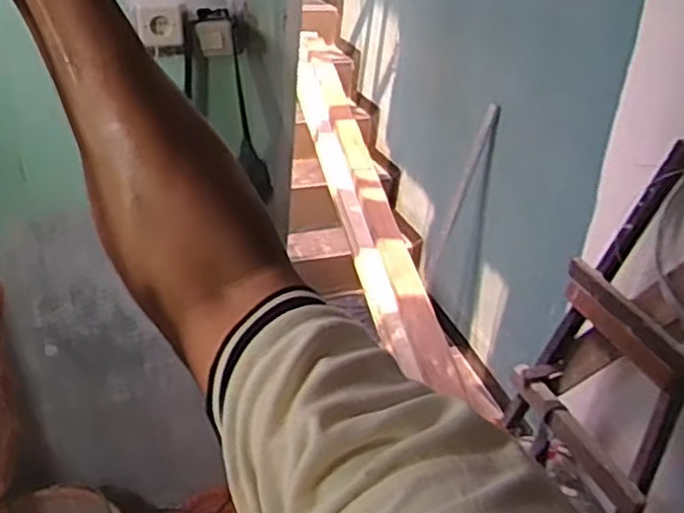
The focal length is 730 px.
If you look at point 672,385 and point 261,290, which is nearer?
point 261,290

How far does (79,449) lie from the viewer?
173.6 centimetres

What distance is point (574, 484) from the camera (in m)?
2.31

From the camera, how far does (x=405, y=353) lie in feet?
8.31

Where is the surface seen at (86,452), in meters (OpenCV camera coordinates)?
(-0.597, 0.450, 1.739)

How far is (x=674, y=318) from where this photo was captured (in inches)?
68.78

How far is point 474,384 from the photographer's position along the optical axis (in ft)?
9.39

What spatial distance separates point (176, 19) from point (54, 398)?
3.020 feet

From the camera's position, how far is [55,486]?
1.72 metres

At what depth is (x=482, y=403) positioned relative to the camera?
2.80 m

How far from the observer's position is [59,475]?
1745 mm

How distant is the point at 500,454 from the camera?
318 millimetres

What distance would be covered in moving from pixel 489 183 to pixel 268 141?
142.6cm

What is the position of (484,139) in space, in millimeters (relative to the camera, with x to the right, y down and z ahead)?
(546, -451, 2788)

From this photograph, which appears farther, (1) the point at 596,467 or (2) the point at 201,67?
(1) the point at 596,467

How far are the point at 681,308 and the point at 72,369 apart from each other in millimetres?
1382

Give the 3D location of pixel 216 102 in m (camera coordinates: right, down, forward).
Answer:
(-0.244, -0.301, 1.390)

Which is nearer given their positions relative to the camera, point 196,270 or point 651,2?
point 196,270

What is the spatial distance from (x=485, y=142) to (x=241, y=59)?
1.57 meters

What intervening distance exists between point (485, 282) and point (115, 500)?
159.3 centimetres

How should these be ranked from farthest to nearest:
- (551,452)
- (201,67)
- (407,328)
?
1. (407,328)
2. (551,452)
3. (201,67)

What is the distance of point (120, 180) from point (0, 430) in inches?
5.95

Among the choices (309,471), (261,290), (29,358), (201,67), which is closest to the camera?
(309,471)
